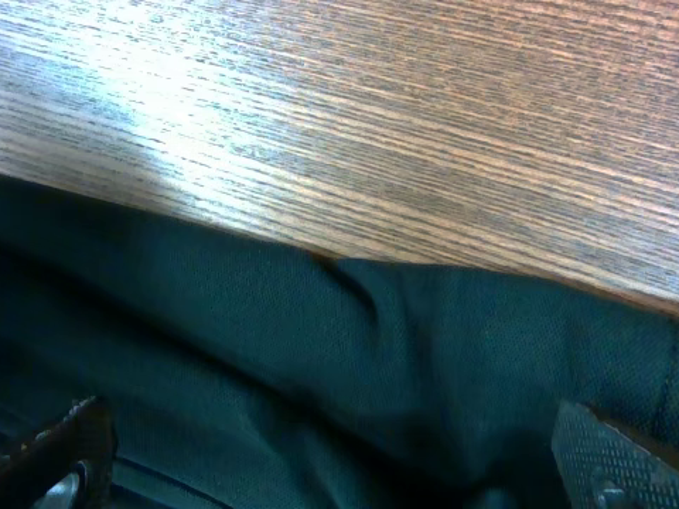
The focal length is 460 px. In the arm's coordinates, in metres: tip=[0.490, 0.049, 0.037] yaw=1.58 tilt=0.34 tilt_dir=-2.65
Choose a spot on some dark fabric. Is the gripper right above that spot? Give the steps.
Dark fabric: at (347, 382)
Spot straight below the gripper: (369, 351)
Gap right in the image ≈ -0.007 m
Gap up in the image ≈ -0.011 m
Image right, in the arm's axes = (cos(yaw), sin(yaw)) = (cos(1.58), sin(1.58)) = (-0.009, 1.000)
Image up, in the arm's axes = (-sin(yaw), cos(yaw)) = (-1.000, -0.009)
Move = gap right * image right + gap up * image up = -0.007 * (-0.009, 1.000) + (-0.011) * (-1.000, -0.009) = (0.011, -0.007) m
New position = tip + move = (0.490, 0.049) + (0.011, -0.007) = (0.501, 0.042) m
Length of the move = sqrt(0.011^2 + (-0.007)^2) = 0.013 m
Lined up (within 0.02 m)? 0.013 < 0.02, so yes
